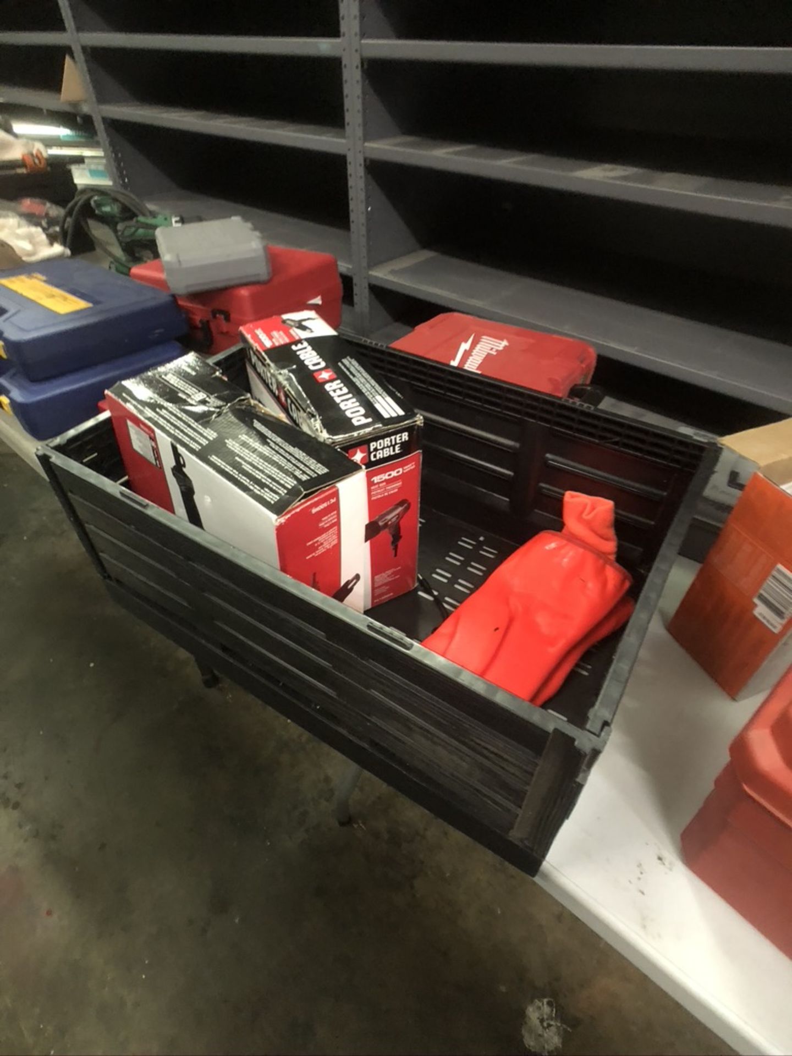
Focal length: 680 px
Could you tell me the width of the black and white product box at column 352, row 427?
About 10.1 cm.

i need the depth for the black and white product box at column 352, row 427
About 72.3 cm.

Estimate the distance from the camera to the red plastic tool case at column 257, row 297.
About 115.2 cm.

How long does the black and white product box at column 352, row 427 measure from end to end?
About 34.1 cm.

